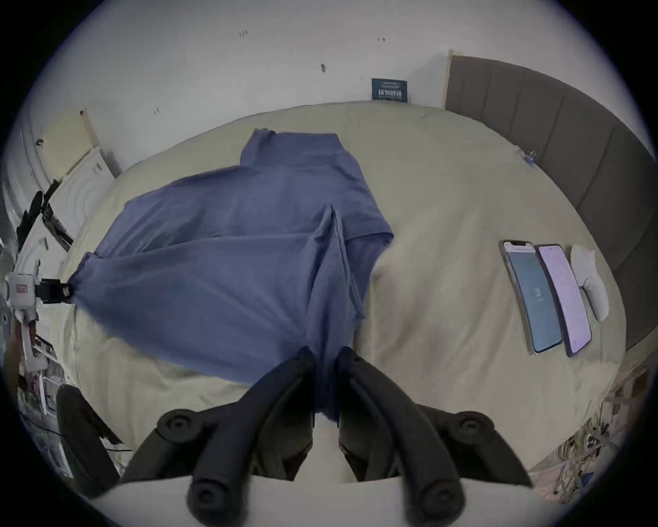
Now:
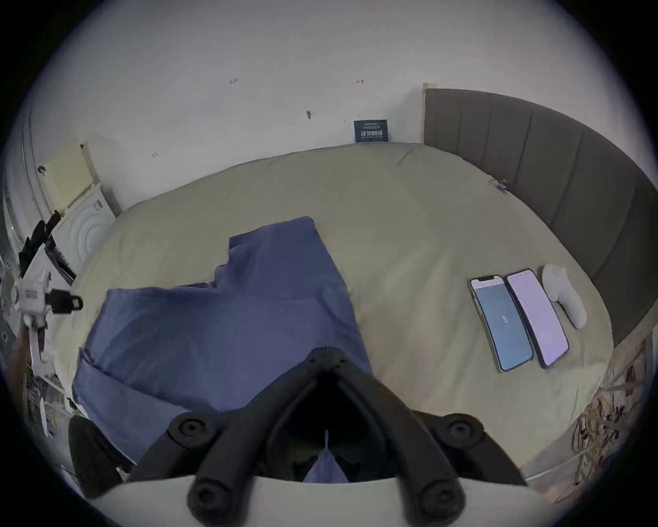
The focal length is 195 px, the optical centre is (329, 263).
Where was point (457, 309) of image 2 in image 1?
[490, 273]
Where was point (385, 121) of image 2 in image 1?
[405, 83]
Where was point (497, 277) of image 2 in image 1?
[529, 244]
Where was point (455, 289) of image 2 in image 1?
[488, 248]
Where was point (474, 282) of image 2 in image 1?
[507, 244]
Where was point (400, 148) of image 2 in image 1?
[421, 109]
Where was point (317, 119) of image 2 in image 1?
[331, 73]
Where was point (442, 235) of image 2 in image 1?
[470, 191]
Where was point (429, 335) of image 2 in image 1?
[460, 298]
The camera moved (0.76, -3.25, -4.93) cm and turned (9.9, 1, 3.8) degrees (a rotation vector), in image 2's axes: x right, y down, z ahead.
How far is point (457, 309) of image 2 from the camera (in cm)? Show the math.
In image 1: (490, 273)
Lens distortion: too large to triangulate
Estimated depth ≈ 21.5 cm
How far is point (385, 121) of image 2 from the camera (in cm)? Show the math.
In image 1: (405, 83)
Lens distortion: too large to triangulate
Estimated depth ≈ 81.9 cm
